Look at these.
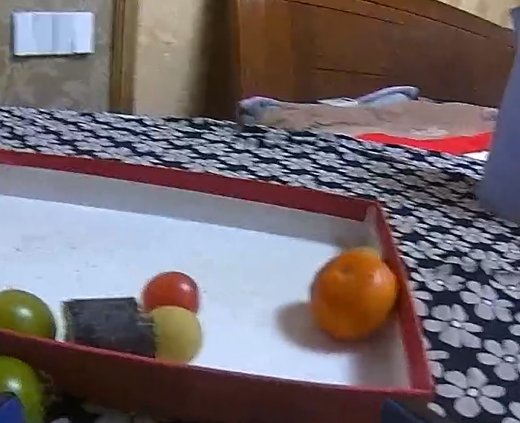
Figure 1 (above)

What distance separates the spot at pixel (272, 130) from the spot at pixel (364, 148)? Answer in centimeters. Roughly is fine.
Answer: 11
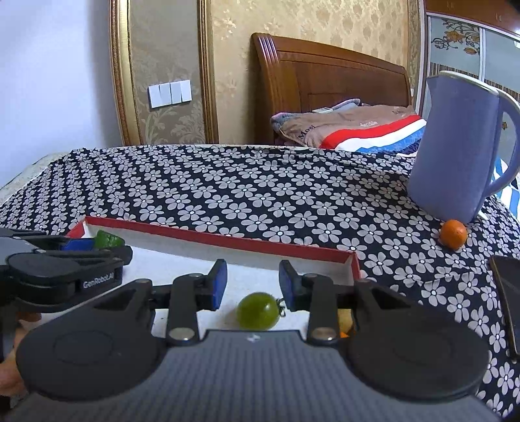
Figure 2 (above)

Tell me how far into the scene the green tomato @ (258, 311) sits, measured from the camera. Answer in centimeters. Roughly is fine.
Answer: 15
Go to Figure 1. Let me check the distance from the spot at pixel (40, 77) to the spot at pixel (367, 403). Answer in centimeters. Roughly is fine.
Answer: 105
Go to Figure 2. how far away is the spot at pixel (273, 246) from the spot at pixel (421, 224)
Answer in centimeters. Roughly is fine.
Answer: 24
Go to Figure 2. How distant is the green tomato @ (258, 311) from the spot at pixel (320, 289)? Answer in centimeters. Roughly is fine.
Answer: 8
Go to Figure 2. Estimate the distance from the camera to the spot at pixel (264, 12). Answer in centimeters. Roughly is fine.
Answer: 92
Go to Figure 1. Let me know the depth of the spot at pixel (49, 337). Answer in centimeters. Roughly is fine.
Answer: 20
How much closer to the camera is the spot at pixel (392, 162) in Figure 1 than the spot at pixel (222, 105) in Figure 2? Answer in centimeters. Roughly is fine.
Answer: 42
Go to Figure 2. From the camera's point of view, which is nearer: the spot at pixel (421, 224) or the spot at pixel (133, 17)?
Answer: spot at pixel (421, 224)
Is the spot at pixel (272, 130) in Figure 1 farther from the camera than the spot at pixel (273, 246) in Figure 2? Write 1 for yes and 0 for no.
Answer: 1
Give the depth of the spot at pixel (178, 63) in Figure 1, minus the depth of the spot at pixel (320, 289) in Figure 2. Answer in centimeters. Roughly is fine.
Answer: 121
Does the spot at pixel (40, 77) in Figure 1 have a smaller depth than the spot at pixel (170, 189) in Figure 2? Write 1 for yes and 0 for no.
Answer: 0
